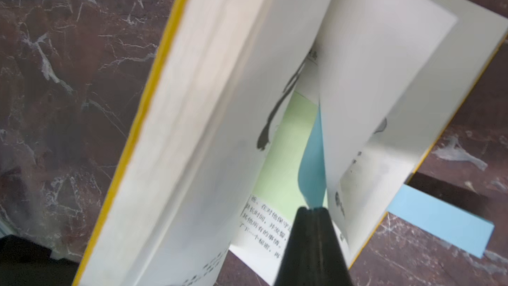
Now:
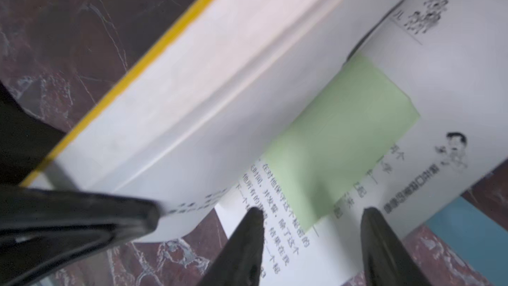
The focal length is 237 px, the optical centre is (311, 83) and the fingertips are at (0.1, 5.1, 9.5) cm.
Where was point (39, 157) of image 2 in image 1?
out of view
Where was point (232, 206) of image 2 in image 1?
[247, 244]
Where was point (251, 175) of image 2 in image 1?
[254, 217]
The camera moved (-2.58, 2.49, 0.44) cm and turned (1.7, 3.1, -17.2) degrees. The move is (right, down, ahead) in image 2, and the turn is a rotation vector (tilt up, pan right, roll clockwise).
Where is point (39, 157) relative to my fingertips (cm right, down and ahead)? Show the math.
Same point in image 1: out of view, so can't triangulate
Depth ≈ 8.0 cm
Right of the camera ≈ -9.2 cm
Down from the camera ≈ 2.3 cm
From the fingertips = (right, down, depth) − fingertips = (-9.2, 2.3, 8.0) − (0.1, 5.1, 9.5) = (-9.3, -2.8, -1.5) cm
Would the fingertips close on that exact spot? no
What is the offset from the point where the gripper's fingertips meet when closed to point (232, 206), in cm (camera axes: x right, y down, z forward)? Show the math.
Same point in image 1: (247, 244)
Lens distortion: small, but non-square pixels can throw off triangulation
Depth ≈ 15.3 cm
Right of the camera ≈ -5.1 cm
Down from the camera ≈ 7.4 cm
From the fingertips = (right, down, depth) − fingertips = (-5.1, 7.4, 15.3) − (0.1, 5.1, 9.5) = (-5.2, 2.3, 5.8) cm
Would the fingertips close on that exact spot? no
